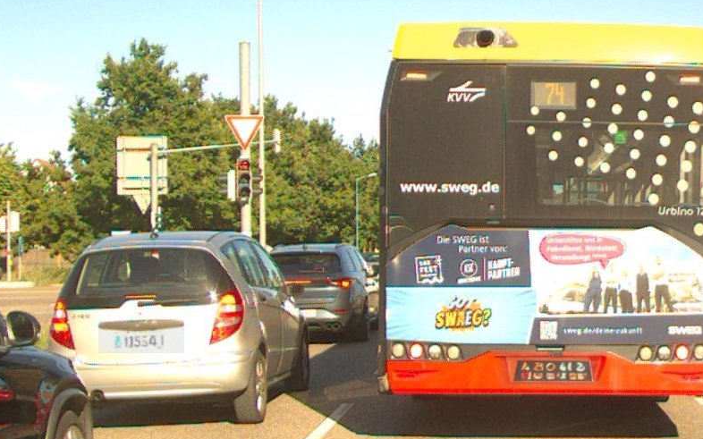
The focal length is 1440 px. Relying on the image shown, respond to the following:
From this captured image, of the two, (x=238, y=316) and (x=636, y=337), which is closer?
(x=636, y=337)

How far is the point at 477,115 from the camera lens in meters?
10.5

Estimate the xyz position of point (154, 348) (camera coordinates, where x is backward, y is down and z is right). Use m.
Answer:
(-12.08, 1.00, -1.58)

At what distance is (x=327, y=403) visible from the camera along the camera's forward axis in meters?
13.6

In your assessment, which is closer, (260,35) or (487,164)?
(487,164)

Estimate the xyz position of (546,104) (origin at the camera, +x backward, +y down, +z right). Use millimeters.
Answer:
(-10457, -802, 1419)

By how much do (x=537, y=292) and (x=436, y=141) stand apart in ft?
4.21

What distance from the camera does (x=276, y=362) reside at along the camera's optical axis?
13.1m

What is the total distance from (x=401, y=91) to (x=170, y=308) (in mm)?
2842

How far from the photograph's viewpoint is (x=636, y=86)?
10.4m

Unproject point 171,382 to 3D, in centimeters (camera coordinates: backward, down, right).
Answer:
(-1197, 125, -144)

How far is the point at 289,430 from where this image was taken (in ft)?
39.0

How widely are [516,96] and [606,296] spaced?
60.5 inches

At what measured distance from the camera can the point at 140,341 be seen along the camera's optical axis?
1225cm

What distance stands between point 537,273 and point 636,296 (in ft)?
2.43

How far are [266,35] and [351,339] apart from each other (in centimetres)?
1101

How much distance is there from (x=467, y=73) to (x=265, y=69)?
70.6ft

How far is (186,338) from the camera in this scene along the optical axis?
1201 cm

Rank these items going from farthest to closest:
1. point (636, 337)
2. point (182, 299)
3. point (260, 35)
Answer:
point (260, 35)
point (182, 299)
point (636, 337)

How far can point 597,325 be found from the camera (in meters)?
10.4

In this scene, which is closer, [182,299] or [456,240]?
[456,240]

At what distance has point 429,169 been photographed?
10.6m

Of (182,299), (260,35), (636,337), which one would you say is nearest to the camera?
(636,337)
